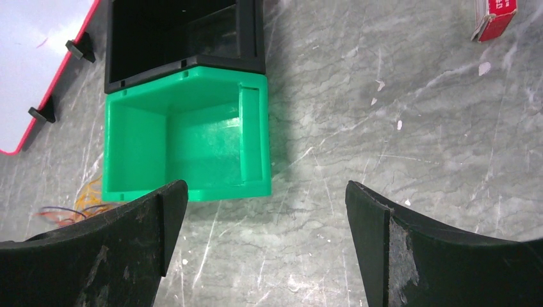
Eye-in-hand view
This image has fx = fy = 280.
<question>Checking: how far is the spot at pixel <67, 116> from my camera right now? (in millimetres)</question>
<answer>494 millimetres</answer>
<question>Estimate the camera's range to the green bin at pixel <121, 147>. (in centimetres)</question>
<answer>31.5 centimetres</answer>
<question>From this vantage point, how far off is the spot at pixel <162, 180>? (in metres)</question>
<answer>0.360 metres</answer>
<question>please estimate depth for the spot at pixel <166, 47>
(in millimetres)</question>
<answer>384 millimetres</answer>
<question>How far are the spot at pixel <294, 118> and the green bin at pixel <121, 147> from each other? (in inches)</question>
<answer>7.8 inches</answer>
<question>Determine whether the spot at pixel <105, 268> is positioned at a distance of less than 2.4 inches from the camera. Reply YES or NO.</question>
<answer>NO</answer>
